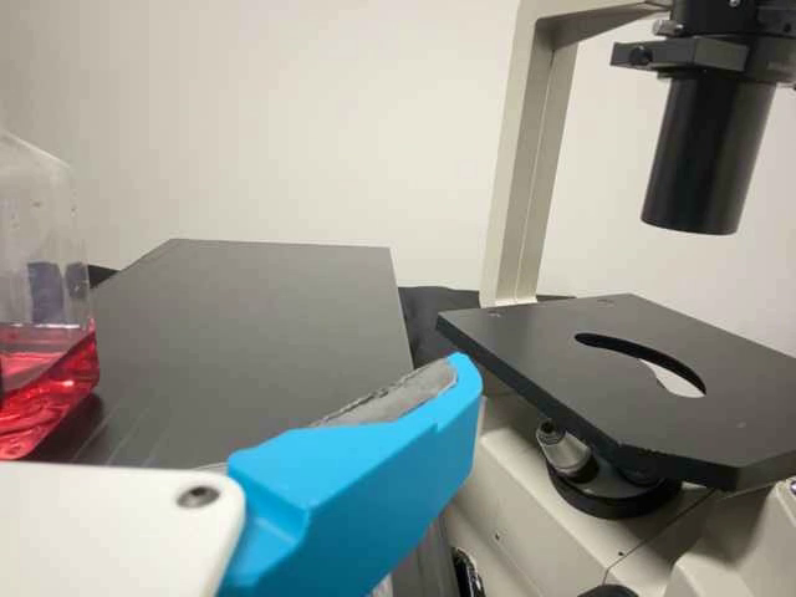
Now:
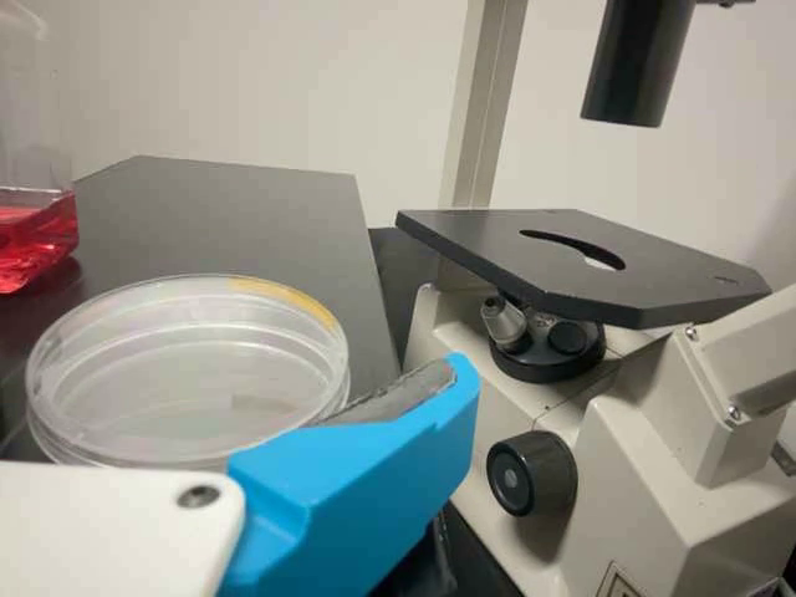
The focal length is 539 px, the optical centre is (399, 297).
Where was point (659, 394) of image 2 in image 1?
[763, 558]
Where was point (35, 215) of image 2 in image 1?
[54, 363]
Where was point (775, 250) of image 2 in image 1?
out of view
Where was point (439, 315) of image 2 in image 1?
[486, 420]
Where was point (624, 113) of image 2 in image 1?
[696, 220]
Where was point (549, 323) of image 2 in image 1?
hidden
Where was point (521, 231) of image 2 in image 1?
[577, 336]
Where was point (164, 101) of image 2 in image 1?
[201, 170]
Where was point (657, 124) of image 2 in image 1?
[733, 231]
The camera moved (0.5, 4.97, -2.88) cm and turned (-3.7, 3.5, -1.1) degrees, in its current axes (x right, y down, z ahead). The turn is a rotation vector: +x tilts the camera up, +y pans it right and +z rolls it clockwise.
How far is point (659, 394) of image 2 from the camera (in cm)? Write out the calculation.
Match in image 1: (763, 558)
Lens distortion: small
Without the rotation = (763, 558) rotated by (3.7, -3.5, 1.1) degrees = (703, 514)
Disparity in y = 514 - 394 = 120 px
Pixels from centre = 514 - 297 = 217 px
Depth = (focal length * move down - pixels from centre * move ahead) / disparity = (539 * 4.97 - 217 * (-2.88)) / 120 = (2678.83 - (-624.96)) / 120 = 3303.79 / 120 = 27.5 cm
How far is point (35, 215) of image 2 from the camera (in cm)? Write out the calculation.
Match in image 1: (54, 363)
Lens distortion: small
Without the rotation = (54, 363) rotated by (3.7, -3.5, 1.1) degrees = (7, 323)
Disparity in y = 323 - 215 = 108 px
Pixels from centre = 323 - 297 = 26 px
Depth = (focal length * move down - pixels from centre * move ahead) / disparity = (539 * 4.97 - 26 * (-2.88)) / 108 = (2678.83 - (-74.88)) / 108 = 2753.71 / 108 = 25.5 cm
